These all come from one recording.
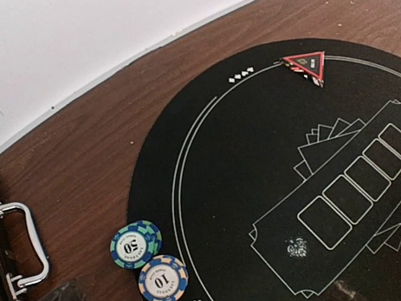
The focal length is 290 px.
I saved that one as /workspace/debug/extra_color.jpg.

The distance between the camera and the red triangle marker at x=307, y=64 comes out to 35.7 cm.
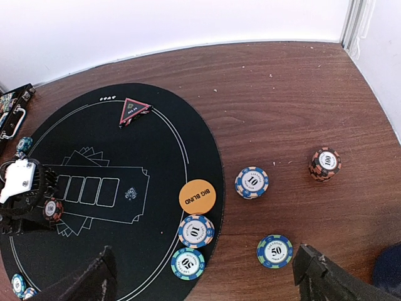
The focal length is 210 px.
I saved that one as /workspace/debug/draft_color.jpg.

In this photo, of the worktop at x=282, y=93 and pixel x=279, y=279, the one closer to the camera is pixel x=279, y=279.
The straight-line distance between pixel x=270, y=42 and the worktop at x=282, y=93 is 17.8 cm.
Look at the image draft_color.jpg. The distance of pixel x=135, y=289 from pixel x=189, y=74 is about 38.1 cm.
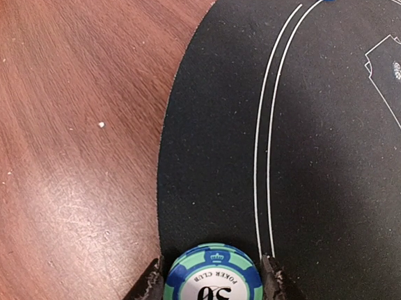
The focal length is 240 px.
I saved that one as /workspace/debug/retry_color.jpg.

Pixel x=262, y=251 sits 10.2 cm from the camera.
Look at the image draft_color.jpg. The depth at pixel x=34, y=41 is 41.7 cm.
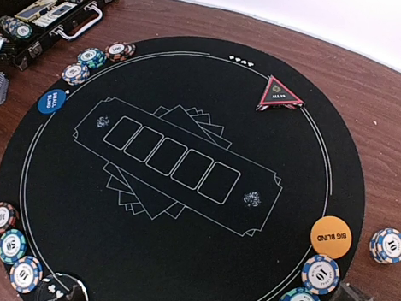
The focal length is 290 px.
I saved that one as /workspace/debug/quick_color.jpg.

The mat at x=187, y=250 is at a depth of 28.5 cm.
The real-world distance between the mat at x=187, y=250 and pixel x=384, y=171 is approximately 26.9 cm.
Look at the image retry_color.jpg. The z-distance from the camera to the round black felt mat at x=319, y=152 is 11.5 cm.
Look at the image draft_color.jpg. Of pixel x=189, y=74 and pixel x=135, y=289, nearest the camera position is pixel x=135, y=289.
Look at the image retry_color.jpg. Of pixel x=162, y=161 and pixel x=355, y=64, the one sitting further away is pixel x=355, y=64.
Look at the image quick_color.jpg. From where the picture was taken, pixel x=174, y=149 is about 35.2 cm away.
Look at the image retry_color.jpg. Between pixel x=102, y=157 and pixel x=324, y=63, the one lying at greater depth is pixel x=324, y=63.
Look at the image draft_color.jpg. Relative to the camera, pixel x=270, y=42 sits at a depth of 44.1 cm.
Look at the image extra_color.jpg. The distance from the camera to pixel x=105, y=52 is 40.9 cm.
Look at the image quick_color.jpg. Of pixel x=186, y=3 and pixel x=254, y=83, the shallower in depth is pixel x=254, y=83.
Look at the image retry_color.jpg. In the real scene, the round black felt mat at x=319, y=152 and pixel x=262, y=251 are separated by 5.9 cm, point to point.
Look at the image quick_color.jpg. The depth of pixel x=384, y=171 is 32.8 cm.
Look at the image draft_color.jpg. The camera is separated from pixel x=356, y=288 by 4.9 cm.
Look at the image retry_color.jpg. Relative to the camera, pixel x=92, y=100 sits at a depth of 11.0 cm.
